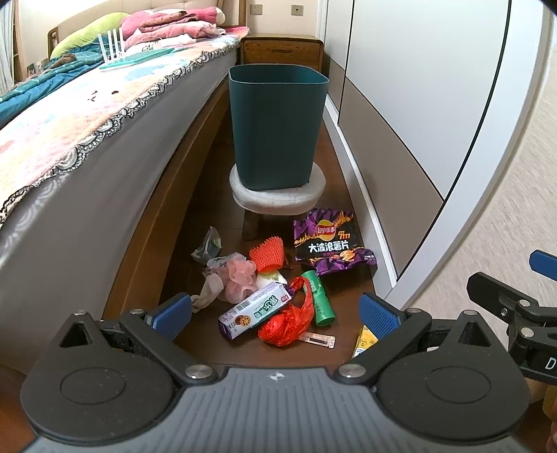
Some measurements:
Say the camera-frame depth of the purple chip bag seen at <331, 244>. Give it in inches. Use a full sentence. The range from the camera to the purple chip bag seen at <331, 244> is 28.6 inches.
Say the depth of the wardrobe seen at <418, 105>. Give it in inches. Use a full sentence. The range from the camera to the wardrobe seen at <418, 105> is 17.3 inches.
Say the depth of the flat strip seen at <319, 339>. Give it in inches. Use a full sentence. The range from the camera to the flat strip seen at <319, 339> is 22.2 inches.
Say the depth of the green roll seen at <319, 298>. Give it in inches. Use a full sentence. The range from the camera to the green roll seen at <319, 298> is 23.5 inches.
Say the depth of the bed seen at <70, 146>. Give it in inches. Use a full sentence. The range from the camera to the bed seen at <70, 146> is 9.7 inches.
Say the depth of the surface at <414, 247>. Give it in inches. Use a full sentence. The range from the camera to the surface at <414, 247> is 19.4 inches.
